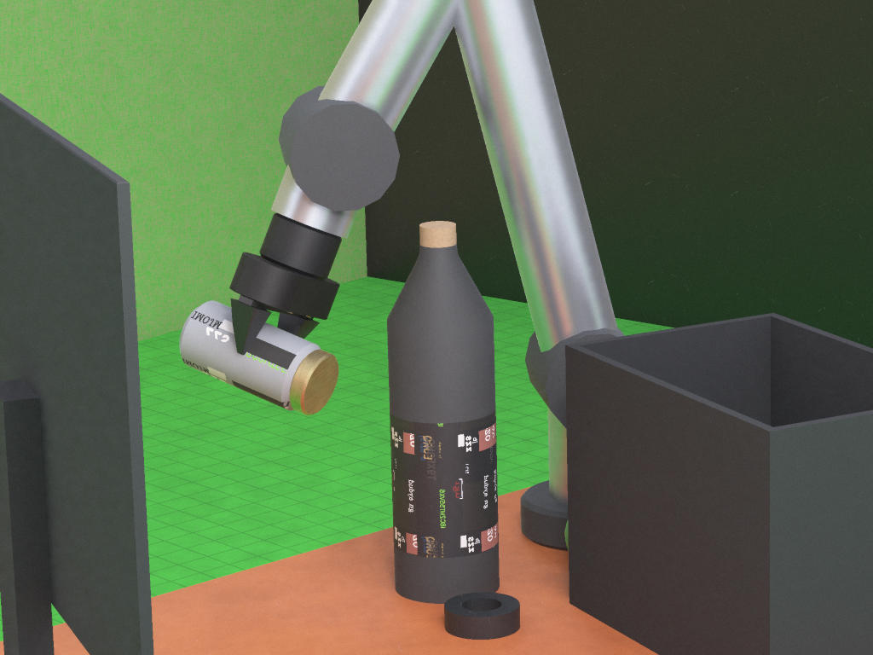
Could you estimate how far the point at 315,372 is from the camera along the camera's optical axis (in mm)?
2513

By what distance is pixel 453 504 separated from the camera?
8.012 ft

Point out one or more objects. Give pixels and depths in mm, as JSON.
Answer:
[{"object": "jar", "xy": [264, 363], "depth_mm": 2521}]

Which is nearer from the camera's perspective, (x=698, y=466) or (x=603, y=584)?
(x=698, y=466)

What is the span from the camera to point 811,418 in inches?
96.24

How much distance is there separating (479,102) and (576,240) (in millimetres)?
145

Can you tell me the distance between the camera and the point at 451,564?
245.4cm

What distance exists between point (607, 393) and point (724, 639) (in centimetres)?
22.9

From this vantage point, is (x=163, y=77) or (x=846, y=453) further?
(x=163, y=77)

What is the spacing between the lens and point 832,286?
220.43 inches

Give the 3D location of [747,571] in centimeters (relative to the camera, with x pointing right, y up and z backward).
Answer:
(22.9, -18.0, -219.6)

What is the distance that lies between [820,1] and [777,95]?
0.21 m

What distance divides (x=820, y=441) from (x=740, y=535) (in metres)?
0.10

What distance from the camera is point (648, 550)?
2.33 meters

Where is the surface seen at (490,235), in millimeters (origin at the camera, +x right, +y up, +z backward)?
(111, 188, -6122)

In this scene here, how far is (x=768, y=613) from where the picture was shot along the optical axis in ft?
7.14

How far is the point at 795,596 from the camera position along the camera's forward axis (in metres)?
2.18
